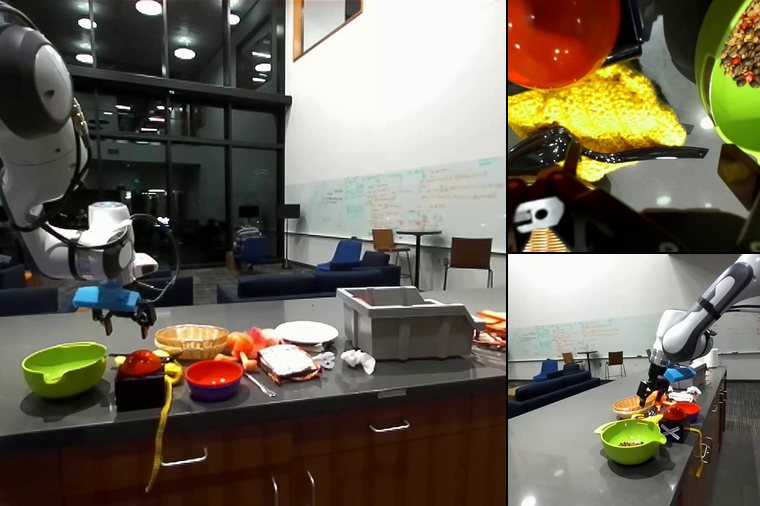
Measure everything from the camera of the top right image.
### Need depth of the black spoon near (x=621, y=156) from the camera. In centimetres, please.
roughly 28.6cm

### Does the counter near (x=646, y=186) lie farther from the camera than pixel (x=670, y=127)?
yes

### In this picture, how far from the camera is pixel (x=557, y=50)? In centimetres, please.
roughly 13.8cm

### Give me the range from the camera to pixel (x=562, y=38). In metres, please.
roughly 0.135m

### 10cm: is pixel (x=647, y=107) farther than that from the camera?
yes

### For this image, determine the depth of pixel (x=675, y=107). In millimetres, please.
roughly 314mm

